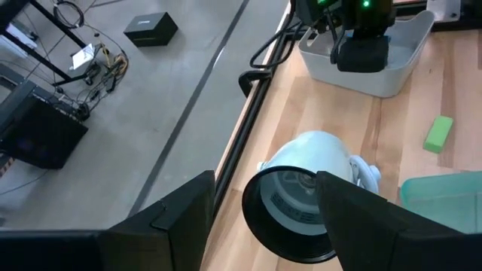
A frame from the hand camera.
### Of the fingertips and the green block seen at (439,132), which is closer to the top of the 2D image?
the green block seen at (439,132)

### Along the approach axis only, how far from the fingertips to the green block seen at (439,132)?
24.5 cm

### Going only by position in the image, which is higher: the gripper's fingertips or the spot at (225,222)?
the gripper's fingertips

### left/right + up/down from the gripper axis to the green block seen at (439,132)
28.1 cm to the right and 5.9 cm down

